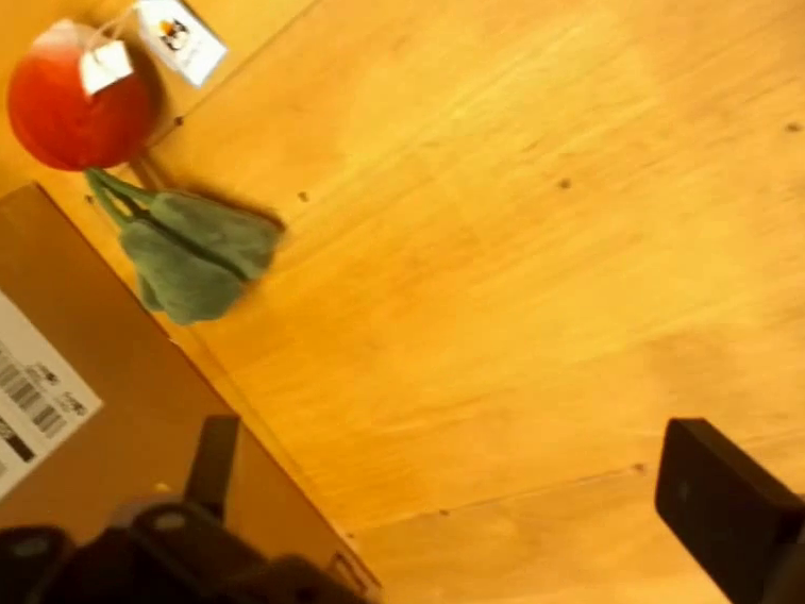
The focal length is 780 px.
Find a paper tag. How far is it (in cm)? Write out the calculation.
Location: (106, 64)
Edges: (81, 77), (128, 57)
Apparent span = sqrt((128 - 81)^2 + (77 - 57)^2) = 51 px
Real span: about 2.7 cm
Distance from the camera = focal length * real span / apparent span = 780 * 2.7 / 51 = 41.3 cm
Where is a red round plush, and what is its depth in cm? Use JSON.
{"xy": [83, 131], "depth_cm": 42.1}
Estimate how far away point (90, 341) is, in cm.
52.0
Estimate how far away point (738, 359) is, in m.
0.384
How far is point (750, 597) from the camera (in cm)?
13.0
